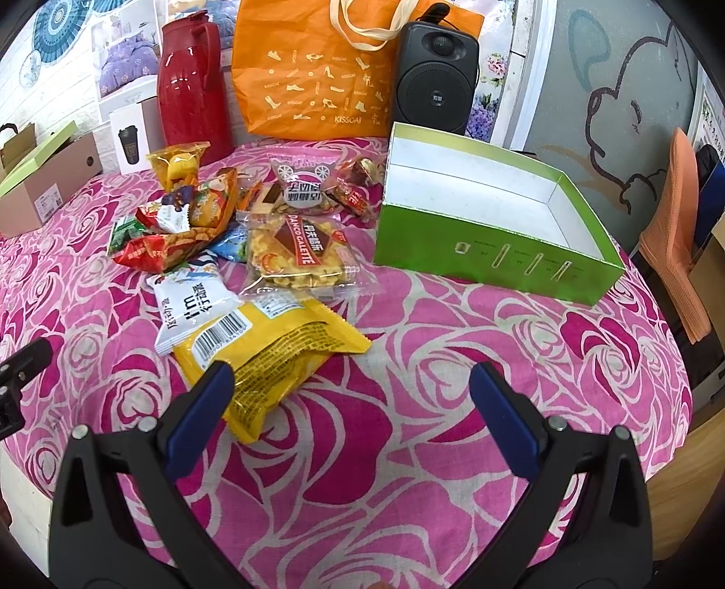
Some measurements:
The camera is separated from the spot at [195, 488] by 115 mm.
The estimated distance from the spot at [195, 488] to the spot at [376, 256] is 229 mm.
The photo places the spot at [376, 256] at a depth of 245 mm.
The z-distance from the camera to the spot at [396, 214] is 206 mm.
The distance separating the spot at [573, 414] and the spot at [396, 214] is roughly 215 mm.
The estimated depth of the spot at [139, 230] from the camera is 252 mm.
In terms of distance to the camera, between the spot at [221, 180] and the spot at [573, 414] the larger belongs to the spot at [221, 180].
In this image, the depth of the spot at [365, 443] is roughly 146 mm.
